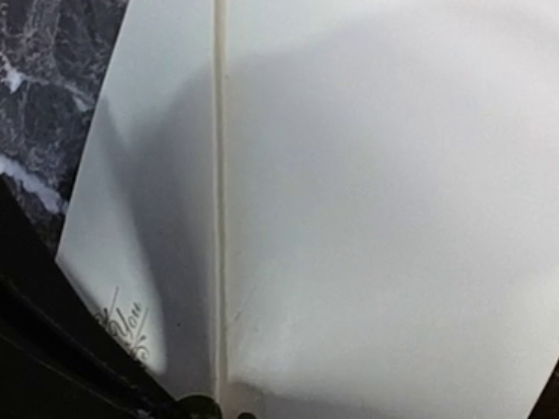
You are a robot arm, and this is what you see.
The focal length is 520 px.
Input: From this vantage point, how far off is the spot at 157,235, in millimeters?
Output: 109
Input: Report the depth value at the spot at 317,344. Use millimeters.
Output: 94
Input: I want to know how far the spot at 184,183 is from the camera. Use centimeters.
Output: 10.7
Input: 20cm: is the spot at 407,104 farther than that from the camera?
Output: No.
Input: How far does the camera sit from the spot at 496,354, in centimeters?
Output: 8.1
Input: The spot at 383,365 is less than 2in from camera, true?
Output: No.
